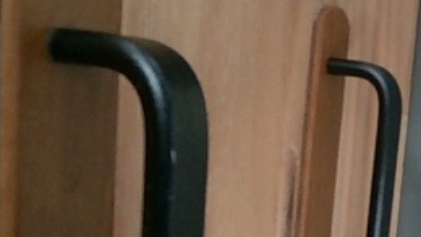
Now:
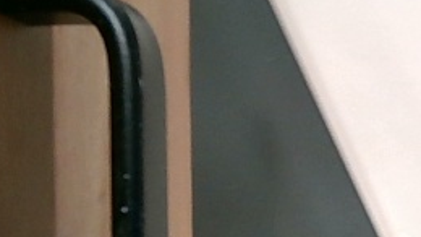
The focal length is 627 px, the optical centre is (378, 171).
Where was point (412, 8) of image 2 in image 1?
out of view
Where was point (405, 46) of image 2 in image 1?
out of view
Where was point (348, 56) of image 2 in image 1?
out of view
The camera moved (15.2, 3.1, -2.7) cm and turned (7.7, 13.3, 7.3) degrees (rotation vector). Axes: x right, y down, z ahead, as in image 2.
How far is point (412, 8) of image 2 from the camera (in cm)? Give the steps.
Same point in image 1: out of view, so can't triangulate
Estimated depth ≈ 38.5 cm
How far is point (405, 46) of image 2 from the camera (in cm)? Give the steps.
Same point in image 1: out of view, so can't triangulate
Estimated depth ≈ 38.5 cm
